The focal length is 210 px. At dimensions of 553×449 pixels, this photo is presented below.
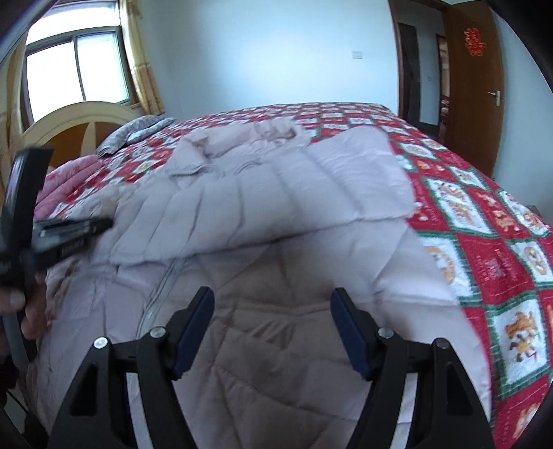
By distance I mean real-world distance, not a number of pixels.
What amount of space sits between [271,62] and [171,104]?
1281 millimetres

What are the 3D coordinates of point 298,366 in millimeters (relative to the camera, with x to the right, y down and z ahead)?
(13, 80, 100)

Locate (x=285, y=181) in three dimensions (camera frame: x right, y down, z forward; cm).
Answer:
(0.9, -4.3, 21.1)

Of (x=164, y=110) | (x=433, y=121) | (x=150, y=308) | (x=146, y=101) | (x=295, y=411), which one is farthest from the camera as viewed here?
(x=433, y=121)

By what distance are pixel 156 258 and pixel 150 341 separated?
12.0 cm

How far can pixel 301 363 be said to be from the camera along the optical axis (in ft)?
0.33

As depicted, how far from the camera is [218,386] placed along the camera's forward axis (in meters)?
0.10

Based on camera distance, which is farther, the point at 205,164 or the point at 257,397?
the point at 205,164

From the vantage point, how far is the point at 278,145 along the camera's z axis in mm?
409

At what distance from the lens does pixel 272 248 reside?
16.9 cm

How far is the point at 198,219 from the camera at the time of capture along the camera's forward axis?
0.19m

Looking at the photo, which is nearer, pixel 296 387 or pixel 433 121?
pixel 296 387

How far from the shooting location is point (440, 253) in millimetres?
168

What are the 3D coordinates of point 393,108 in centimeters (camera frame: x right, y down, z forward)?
(124.0, -123.9, 174.9)

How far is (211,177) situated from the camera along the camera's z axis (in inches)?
12.84

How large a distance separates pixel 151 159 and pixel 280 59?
185.2 centimetres

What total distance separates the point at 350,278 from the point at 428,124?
432.0 centimetres

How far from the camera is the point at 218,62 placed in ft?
5.65

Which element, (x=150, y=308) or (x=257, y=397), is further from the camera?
(x=150, y=308)

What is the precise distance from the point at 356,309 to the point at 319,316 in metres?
0.04

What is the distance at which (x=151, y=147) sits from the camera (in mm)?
758

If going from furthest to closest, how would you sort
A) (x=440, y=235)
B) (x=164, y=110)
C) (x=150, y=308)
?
(x=164, y=110), (x=440, y=235), (x=150, y=308)

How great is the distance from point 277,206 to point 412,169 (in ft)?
0.95
